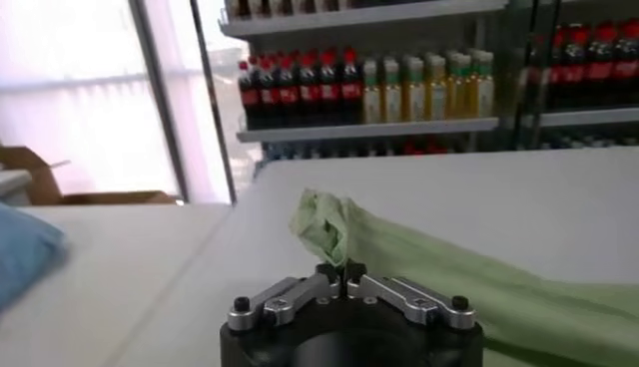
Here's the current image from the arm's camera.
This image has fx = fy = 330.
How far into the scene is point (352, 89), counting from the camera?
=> About 1.094 m from the camera.
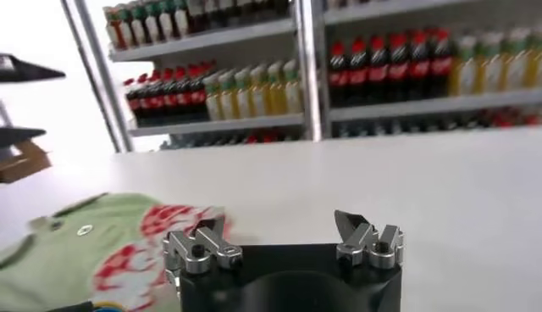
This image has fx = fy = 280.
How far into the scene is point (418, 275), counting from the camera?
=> About 0.255 m from the camera.
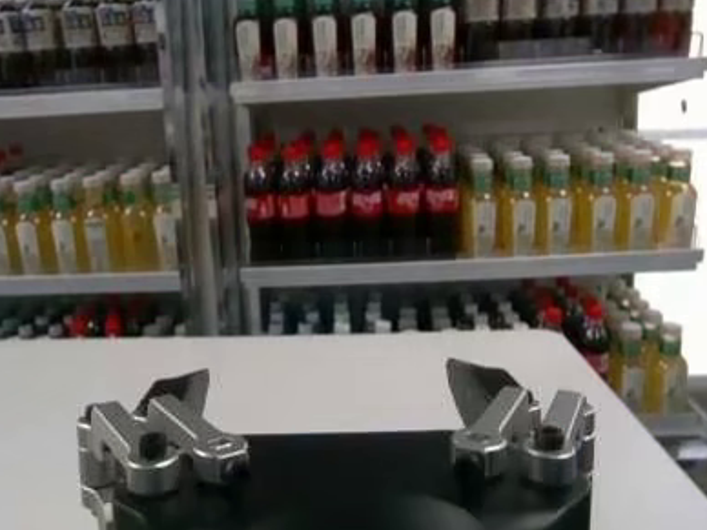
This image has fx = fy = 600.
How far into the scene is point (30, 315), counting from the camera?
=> About 1.396 m from the camera.
